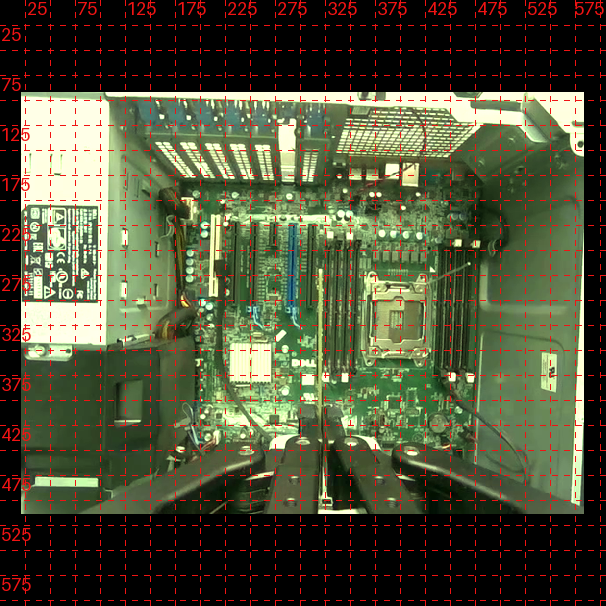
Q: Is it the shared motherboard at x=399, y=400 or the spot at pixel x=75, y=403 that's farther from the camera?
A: the shared motherboard at x=399, y=400
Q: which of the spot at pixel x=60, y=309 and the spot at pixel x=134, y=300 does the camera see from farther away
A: the spot at pixel x=134, y=300
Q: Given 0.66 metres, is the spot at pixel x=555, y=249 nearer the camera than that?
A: yes
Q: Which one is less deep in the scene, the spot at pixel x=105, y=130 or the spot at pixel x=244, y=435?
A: the spot at pixel x=105, y=130
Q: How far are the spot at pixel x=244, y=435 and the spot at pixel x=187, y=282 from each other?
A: 0.179 metres
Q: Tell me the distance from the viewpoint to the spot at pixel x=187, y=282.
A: 0.375 metres
